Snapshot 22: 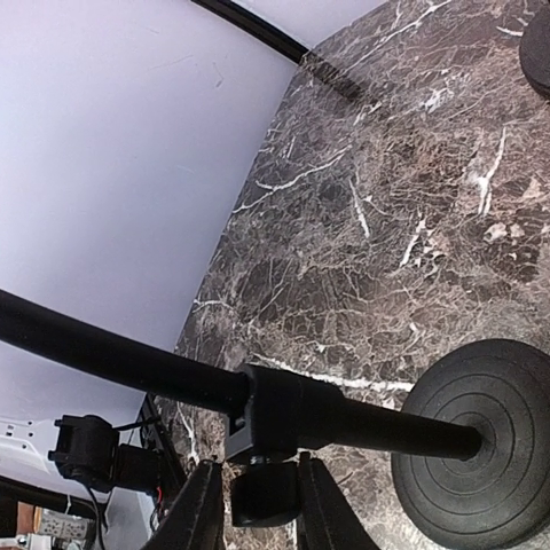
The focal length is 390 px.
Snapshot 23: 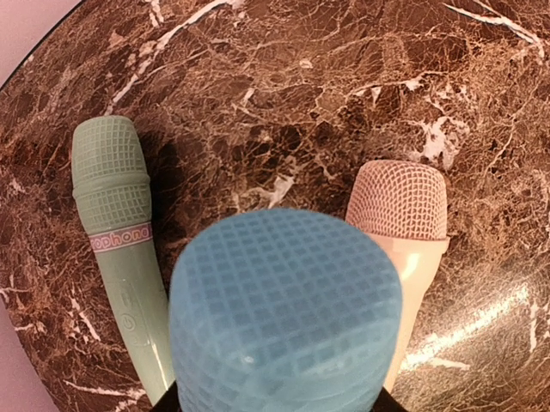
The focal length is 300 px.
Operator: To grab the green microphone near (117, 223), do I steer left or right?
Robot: Left.
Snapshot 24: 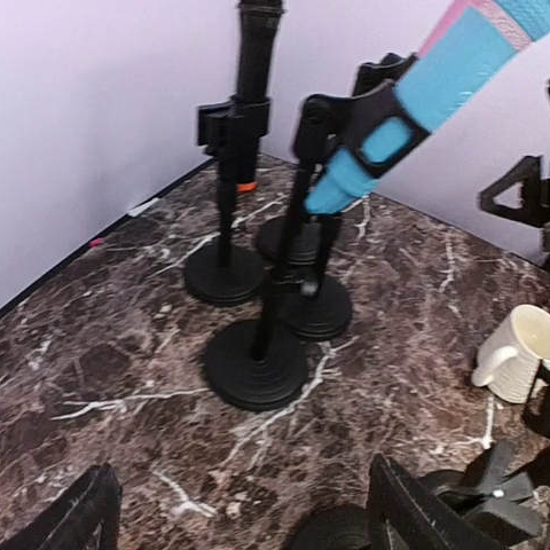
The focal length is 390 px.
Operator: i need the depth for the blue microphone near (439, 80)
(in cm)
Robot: Approximately 16.1 cm.
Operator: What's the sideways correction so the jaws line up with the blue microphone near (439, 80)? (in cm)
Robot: Right by 9.9 cm.
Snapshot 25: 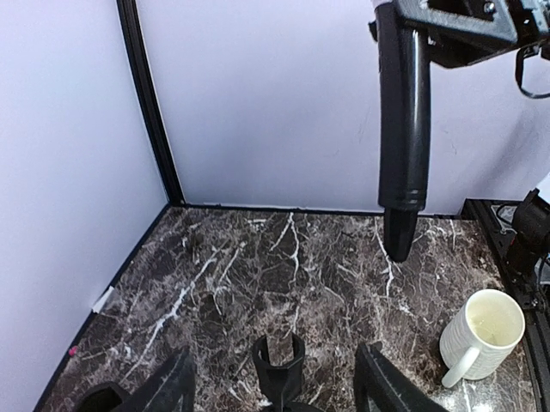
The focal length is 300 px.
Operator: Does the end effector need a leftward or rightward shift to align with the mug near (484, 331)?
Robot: Right.
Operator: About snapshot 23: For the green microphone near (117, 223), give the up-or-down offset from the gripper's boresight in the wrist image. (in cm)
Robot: Up by 2.5 cm.
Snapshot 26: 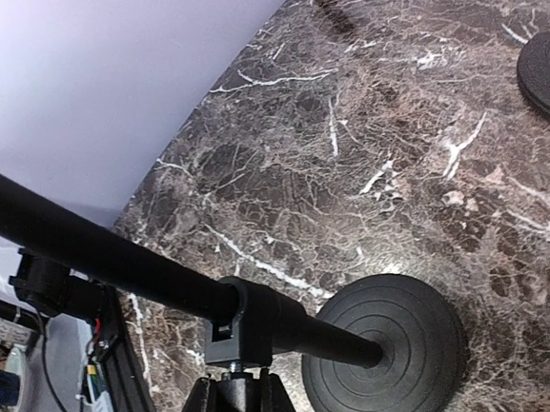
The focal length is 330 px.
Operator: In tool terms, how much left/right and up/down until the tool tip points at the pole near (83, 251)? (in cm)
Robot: Left by 3.3 cm, up by 5.4 cm.
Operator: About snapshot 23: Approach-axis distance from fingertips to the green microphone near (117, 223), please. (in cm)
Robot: Approximately 5.6 cm.
